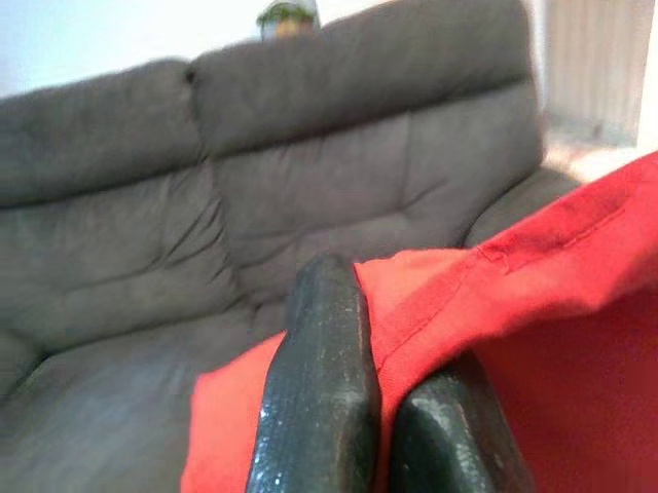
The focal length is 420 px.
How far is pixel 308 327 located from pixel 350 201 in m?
0.767

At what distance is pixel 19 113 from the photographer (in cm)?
81.0

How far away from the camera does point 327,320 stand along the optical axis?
0.065 meters

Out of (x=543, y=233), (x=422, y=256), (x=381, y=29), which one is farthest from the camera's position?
(x=381, y=29)

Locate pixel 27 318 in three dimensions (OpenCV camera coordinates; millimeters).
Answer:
(-631, 153, 858)

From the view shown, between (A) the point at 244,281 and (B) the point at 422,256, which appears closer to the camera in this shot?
(B) the point at 422,256

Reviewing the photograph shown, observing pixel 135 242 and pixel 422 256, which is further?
pixel 135 242

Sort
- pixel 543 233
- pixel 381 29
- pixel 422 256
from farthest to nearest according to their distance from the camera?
pixel 381 29 → pixel 422 256 → pixel 543 233

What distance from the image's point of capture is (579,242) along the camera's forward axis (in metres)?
0.062

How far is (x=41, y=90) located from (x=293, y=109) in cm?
50.8

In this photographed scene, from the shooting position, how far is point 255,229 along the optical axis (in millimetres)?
845

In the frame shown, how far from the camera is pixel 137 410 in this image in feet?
2.022

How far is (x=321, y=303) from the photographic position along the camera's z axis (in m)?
0.069

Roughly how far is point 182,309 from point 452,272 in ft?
2.825

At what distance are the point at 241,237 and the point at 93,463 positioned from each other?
0.449 m

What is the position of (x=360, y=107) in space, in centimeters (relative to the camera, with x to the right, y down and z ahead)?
(5.4, -26.5, 80.5)

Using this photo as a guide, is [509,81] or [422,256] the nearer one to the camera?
[422,256]

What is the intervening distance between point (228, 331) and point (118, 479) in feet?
1.010

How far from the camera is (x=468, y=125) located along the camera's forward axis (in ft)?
2.654

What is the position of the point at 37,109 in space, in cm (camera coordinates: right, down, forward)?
(-57.4, -26.4, 80.9)

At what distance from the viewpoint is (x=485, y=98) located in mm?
816

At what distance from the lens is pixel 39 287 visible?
0.851 metres

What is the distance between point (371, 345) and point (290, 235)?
0.782 meters
